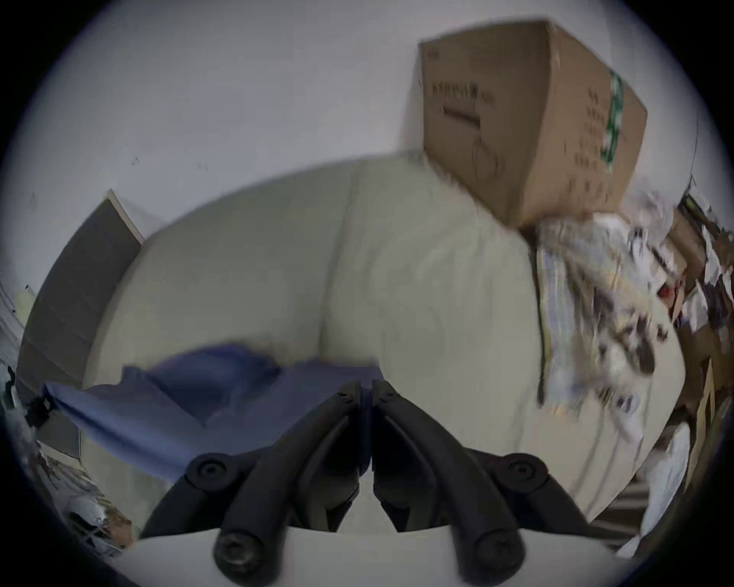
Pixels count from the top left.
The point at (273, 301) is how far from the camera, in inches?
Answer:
14.0
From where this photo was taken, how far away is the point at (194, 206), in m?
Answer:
0.748
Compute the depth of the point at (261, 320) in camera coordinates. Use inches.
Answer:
13.2
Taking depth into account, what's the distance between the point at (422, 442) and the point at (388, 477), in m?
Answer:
0.032
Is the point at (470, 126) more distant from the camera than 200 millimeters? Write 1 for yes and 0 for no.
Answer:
1
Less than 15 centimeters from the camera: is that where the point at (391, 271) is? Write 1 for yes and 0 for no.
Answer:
0
